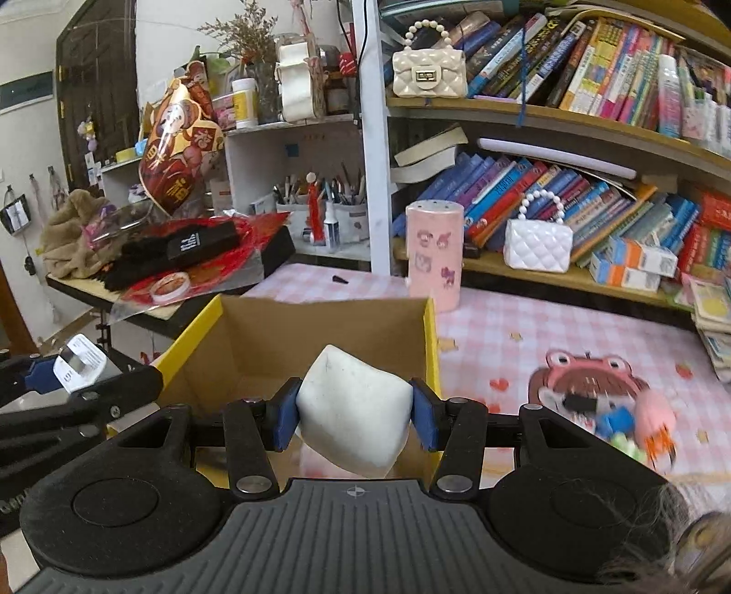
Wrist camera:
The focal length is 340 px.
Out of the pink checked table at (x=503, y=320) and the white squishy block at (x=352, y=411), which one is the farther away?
the pink checked table
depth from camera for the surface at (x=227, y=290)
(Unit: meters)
0.573 meters
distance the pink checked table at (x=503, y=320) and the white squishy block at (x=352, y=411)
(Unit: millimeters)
434 millimeters
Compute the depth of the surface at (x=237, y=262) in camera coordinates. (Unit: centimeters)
62.9 centimeters
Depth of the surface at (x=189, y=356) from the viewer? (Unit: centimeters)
31.1 centimeters
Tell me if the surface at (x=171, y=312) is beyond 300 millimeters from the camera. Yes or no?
yes
